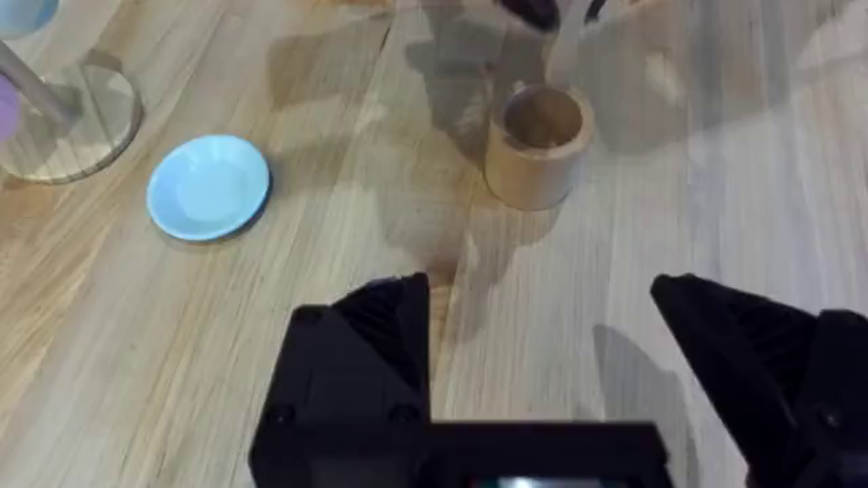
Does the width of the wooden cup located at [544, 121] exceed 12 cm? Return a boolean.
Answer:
false
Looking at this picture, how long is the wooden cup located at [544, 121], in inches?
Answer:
2.9 in
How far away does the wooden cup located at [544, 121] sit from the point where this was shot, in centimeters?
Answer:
31.2 cm
